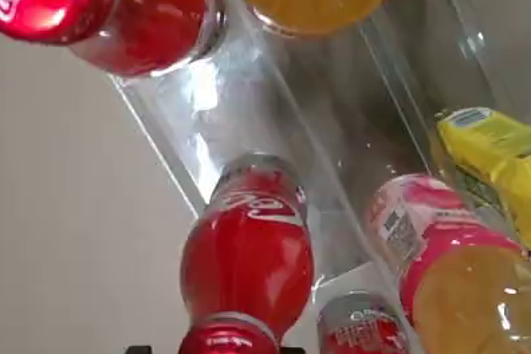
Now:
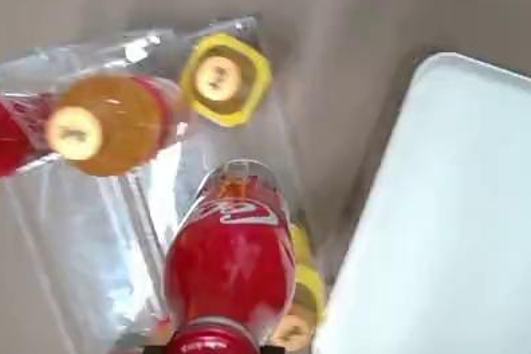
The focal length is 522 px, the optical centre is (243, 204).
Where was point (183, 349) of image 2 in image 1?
moved
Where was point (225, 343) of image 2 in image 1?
moved
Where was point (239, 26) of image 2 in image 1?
out of view
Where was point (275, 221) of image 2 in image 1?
moved
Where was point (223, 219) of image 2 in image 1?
moved
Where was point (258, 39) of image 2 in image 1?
out of view
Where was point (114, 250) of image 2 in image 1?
hidden
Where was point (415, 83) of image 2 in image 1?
out of view
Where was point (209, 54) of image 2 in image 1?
out of view
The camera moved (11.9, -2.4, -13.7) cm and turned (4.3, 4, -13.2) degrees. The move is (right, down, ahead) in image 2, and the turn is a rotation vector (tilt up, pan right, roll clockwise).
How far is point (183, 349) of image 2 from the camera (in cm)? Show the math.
In image 1: it moved, so can't triangulate
Depth: about 13.4 cm
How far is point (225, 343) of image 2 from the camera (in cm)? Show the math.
In image 1: it moved, so can't triangulate
Depth: about 13.3 cm
